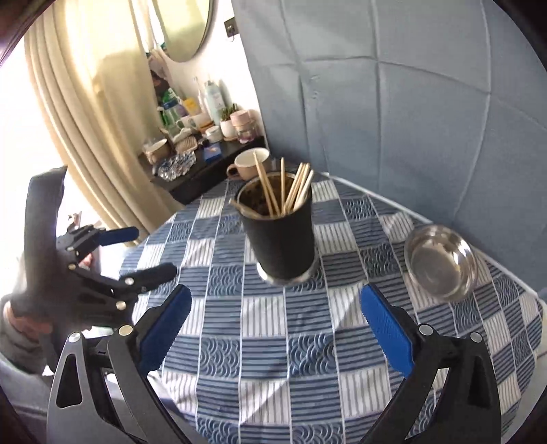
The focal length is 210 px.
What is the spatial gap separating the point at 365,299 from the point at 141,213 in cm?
115.4

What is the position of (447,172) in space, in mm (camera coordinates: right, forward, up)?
(320, 279, 99)

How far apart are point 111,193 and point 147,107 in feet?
1.558

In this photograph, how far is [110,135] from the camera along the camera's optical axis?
72.3cm

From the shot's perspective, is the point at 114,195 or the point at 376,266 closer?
the point at 376,266

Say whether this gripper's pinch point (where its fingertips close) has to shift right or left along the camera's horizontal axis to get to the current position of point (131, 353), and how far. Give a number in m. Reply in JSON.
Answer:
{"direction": "left", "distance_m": 0.054}

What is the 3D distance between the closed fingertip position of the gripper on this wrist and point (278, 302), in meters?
0.232

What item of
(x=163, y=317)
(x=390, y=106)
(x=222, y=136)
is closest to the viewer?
(x=163, y=317)

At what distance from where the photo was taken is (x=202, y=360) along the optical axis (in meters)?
0.285

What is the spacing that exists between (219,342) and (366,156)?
0.469 metres

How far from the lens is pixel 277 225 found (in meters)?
0.259

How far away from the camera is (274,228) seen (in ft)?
0.858

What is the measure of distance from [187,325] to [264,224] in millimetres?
246

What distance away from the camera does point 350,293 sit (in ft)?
1.072

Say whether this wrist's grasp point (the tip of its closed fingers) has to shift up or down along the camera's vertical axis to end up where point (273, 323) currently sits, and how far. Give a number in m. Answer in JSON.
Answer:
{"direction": "down", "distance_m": 0.120}

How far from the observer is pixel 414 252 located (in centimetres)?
33.3

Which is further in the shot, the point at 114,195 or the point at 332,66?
the point at 114,195

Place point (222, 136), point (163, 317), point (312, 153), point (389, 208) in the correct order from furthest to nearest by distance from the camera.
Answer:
point (222, 136), point (312, 153), point (389, 208), point (163, 317)

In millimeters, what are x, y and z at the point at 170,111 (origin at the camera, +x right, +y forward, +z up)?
(-471, 780, 528)

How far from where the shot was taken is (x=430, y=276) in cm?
30.3

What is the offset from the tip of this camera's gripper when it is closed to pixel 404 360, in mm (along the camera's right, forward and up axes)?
(51, -70, -17)

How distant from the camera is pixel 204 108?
701 millimetres

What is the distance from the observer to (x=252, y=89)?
537 mm

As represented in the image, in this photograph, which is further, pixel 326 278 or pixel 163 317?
pixel 326 278

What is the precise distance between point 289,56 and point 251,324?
1.836 ft

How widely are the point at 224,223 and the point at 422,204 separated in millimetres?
459

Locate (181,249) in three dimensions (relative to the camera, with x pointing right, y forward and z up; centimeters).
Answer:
(-21.7, 46.6, -5.3)
